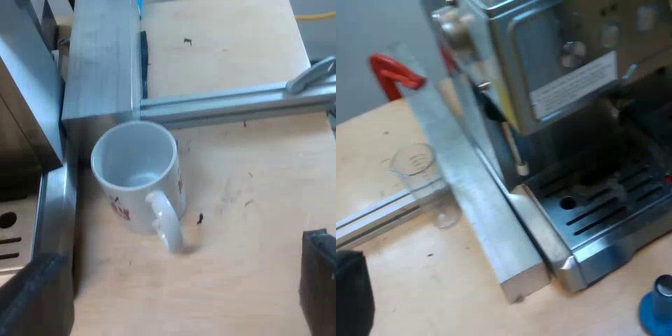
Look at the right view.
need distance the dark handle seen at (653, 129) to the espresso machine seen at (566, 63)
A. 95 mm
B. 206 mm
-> A
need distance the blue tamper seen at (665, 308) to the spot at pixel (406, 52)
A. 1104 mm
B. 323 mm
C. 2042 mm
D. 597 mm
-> D
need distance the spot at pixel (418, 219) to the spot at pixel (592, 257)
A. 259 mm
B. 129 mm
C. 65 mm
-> A
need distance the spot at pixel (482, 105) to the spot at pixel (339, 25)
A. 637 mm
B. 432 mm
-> A
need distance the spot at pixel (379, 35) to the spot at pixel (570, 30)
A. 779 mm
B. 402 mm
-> A
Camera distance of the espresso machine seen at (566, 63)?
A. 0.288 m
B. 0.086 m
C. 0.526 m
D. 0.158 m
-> A
